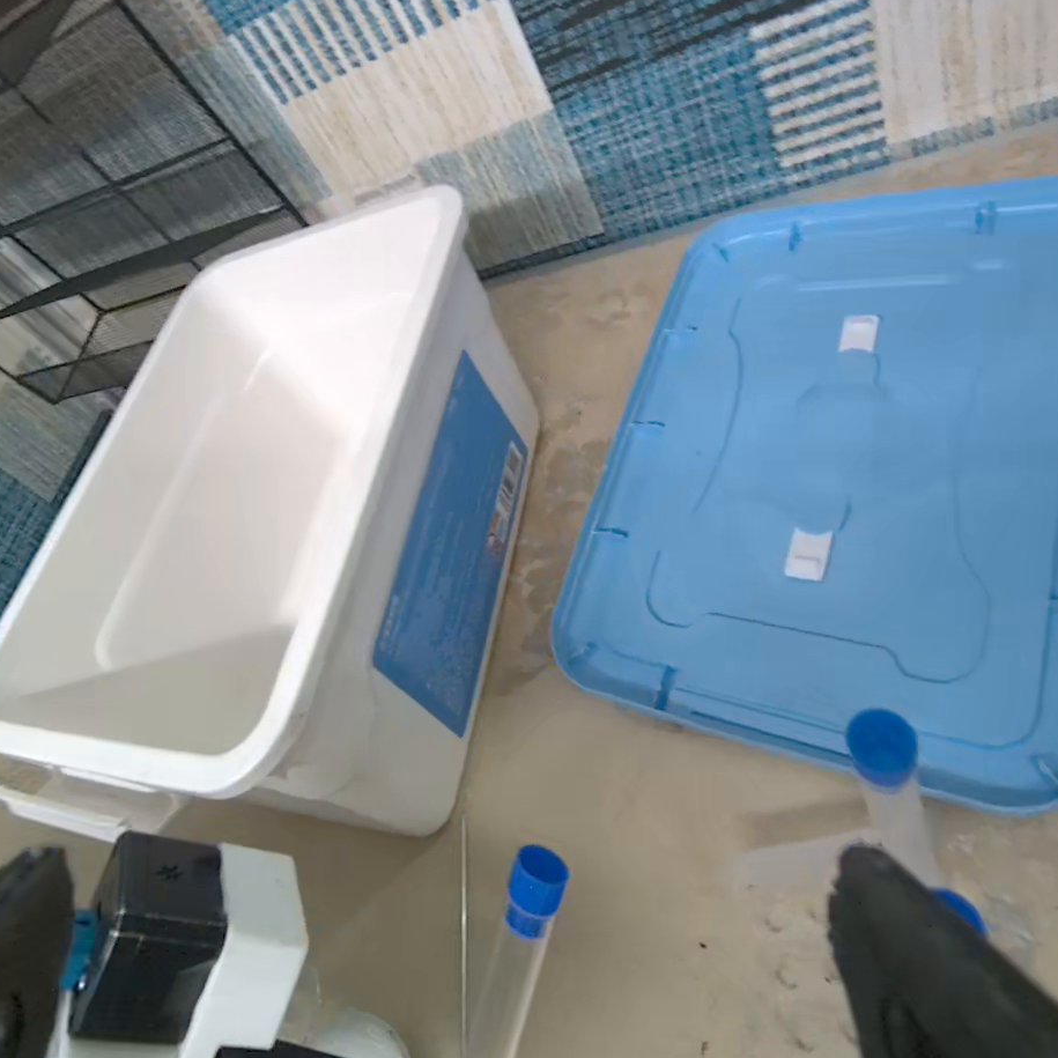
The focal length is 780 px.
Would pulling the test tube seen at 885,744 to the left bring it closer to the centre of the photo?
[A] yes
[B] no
[A] yes
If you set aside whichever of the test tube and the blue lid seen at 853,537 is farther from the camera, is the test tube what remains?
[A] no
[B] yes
[B] yes
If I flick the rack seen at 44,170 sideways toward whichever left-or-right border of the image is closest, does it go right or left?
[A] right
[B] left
[B] left
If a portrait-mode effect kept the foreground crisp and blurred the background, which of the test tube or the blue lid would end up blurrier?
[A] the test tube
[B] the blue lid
[B] the blue lid
